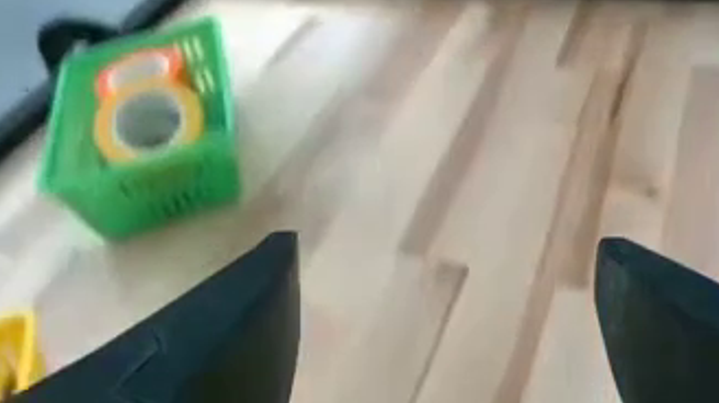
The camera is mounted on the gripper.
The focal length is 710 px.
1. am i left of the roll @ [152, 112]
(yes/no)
No
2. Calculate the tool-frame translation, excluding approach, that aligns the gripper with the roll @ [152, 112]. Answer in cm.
15.3 centimeters left, then 7.5 centimeters down
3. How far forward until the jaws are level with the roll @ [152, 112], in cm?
31.4 centimeters
